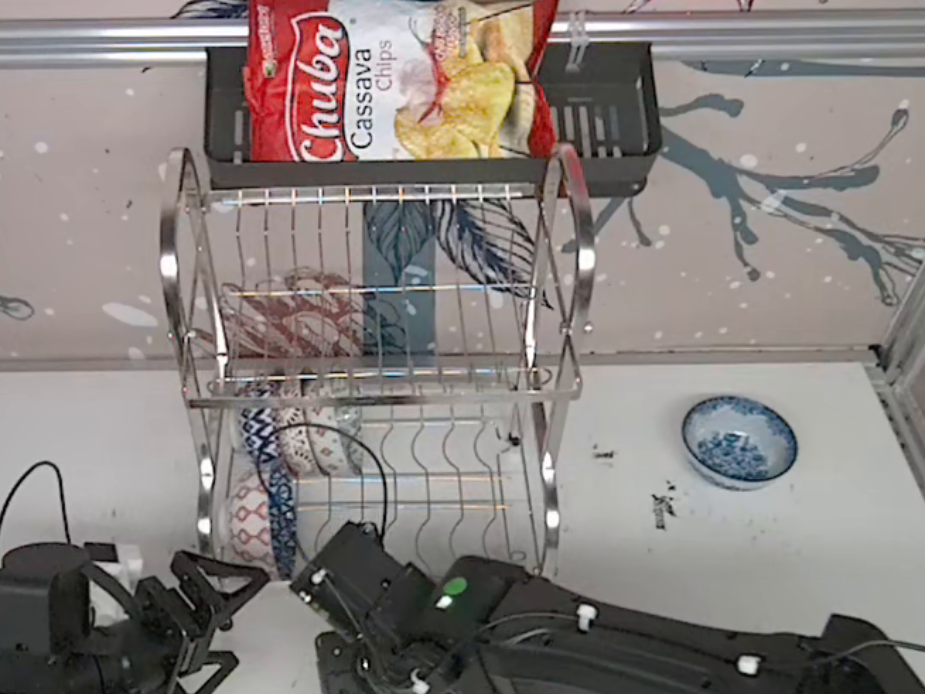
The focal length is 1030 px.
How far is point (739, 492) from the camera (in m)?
1.088
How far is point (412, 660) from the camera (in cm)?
63.5
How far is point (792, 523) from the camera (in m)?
1.102
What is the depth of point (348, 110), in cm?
91.6
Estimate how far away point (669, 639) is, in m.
0.557
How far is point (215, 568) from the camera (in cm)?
79.8
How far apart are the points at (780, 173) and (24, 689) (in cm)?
92.7
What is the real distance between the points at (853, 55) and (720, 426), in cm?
39.4
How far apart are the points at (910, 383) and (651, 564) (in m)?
0.477
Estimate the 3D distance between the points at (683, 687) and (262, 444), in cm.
56.1
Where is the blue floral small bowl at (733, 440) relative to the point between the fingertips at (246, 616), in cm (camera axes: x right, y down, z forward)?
51.0, -14.9, 29.6
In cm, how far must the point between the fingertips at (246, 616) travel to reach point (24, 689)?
21.4
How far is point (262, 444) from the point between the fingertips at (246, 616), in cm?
21.6
